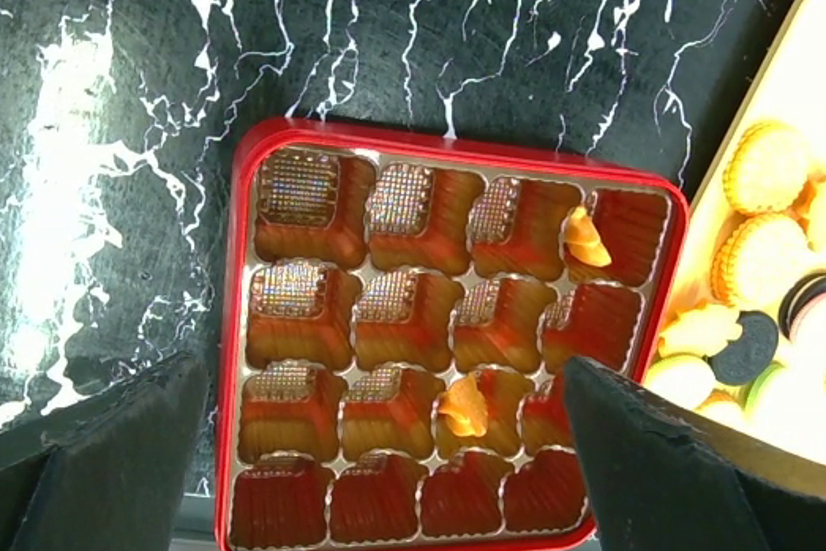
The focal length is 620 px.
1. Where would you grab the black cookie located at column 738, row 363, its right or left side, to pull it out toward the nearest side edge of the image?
right
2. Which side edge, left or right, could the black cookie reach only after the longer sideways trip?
left
